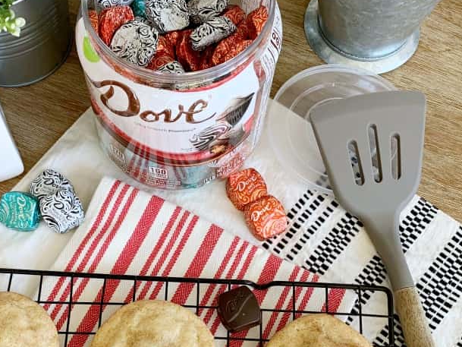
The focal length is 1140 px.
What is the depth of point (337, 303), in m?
0.712
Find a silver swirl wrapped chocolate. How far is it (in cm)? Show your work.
Location: (135, 42)
Edge pixels: (117, 55), (155, 29)
Size in the image = √((155 - 117)² + (55 - 29)²) = 46 px
Actual size ≈ 2.7 cm
Depth = focal length · actual size / size in the image = 1140 · 2.7 / 46 = 66.9 cm
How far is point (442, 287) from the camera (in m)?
0.720
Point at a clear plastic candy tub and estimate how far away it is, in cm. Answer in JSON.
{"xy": [186, 102], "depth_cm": 64.0}
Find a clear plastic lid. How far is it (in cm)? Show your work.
Location: (297, 117)
Edge pixels: (283, 166), (342, 67)
Size in the image = √((342 - 283)² + (166 - 67)²) = 115 px
Actual size ≈ 7.8 cm
Depth = focal length · actual size / size in the image = 1140 · 7.8 / 115 = 77.3 cm
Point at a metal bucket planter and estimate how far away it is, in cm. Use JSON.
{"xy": [31, 40], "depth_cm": 73.0}
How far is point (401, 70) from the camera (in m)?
0.770
